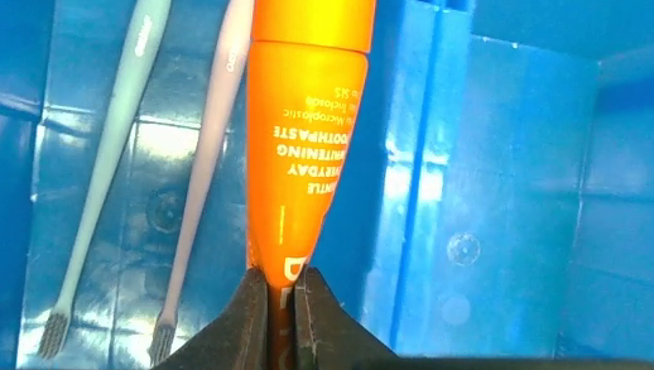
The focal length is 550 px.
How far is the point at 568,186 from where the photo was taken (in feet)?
0.999

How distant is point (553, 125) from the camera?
11.85 inches

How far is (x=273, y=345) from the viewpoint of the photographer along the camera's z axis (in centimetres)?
12.9

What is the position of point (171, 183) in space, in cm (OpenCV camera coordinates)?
(-7.4, -0.1, 25.6)

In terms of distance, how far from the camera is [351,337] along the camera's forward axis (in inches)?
3.63

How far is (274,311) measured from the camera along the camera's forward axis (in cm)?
12.7

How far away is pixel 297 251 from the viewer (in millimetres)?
130

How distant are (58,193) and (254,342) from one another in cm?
19.2

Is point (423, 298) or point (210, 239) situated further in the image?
point (210, 239)

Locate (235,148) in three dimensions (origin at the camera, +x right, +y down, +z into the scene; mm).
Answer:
(-44, -17, 263)

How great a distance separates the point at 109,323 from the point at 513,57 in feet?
0.799

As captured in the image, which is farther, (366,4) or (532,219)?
(532,219)

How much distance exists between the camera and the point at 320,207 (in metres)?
0.130

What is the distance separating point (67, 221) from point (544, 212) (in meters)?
0.244

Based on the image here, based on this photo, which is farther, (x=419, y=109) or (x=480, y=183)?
(x=480, y=183)

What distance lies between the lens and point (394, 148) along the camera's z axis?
167mm

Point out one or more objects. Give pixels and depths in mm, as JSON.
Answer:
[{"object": "orange toothpaste tube", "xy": [311, 89], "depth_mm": 122}, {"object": "blue bin", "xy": [431, 152], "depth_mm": 169}]

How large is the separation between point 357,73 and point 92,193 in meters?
0.167
